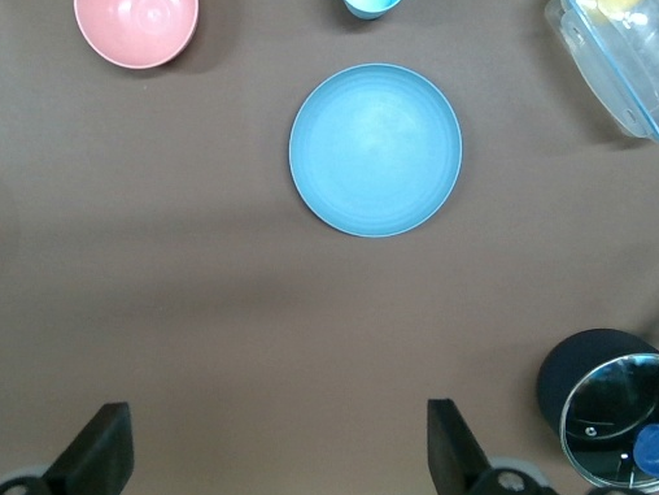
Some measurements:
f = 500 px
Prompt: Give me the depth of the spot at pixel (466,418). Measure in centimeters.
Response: That's 66.6 centimeters.

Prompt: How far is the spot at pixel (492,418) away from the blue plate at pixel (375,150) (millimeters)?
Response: Roughly 379 millimeters in a straight line.

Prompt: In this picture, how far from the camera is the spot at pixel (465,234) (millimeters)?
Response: I'd estimate 617 millimeters.

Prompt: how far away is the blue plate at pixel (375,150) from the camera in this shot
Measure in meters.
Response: 0.593 meters from the camera.

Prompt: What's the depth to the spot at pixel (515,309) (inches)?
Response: 25.0 inches from the camera.

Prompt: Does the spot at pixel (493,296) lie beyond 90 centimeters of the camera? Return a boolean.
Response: false

